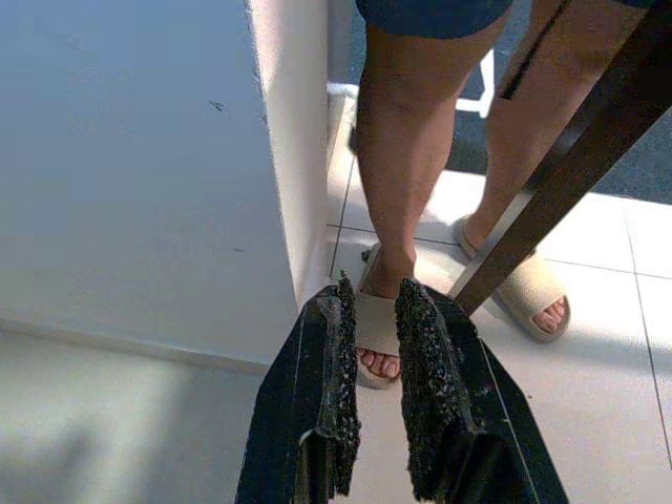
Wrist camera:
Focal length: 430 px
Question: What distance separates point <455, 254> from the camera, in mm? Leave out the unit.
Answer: 823

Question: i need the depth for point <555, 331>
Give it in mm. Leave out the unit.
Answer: 738

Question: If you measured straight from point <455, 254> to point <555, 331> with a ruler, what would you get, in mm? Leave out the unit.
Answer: 221

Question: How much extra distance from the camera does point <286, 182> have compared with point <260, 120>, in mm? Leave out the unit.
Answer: 80

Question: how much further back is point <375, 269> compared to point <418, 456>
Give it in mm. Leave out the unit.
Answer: 674

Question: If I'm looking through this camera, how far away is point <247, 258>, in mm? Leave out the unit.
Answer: 422

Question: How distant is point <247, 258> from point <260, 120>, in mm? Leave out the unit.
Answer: 198

